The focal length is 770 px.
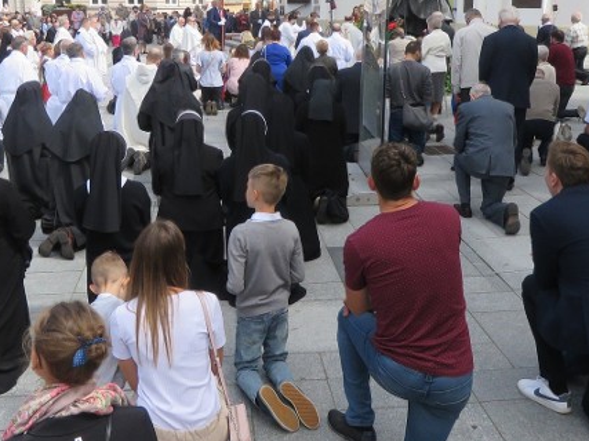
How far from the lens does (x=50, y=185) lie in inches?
296

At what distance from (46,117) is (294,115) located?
2462 mm

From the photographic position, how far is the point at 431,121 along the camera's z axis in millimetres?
10033

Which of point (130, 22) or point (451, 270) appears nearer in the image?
point (451, 270)

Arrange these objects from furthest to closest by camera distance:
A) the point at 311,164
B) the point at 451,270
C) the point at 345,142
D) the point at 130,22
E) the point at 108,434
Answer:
1. the point at 130,22
2. the point at 345,142
3. the point at 311,164
4. the point at 451,270
5. the point at 108,434

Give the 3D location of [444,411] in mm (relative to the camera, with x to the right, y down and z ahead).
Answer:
(665, 841, 3468)

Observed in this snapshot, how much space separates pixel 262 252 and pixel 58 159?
12.6 ft

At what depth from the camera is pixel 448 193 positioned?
9.23m

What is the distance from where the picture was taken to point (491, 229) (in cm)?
797

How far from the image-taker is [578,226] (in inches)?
150

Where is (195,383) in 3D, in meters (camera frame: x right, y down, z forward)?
(-0.44, 0.71, 3.41)

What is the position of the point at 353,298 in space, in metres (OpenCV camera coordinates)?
(0.27, 0.35, 3.48)

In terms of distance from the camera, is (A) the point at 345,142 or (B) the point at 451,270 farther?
(A) the point at 345,142

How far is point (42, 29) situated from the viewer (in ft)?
78.6

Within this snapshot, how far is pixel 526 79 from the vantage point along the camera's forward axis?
30.7 feet

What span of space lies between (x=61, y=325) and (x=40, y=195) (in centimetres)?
564

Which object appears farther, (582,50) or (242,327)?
(582,50)

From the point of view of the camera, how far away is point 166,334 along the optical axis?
3277 mm

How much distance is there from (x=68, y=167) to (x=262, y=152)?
268 cm

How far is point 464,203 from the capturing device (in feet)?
27.3

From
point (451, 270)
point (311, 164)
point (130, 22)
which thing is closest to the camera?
point (451, 270)

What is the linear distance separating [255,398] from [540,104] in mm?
6739

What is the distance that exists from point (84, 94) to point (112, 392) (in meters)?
5.46
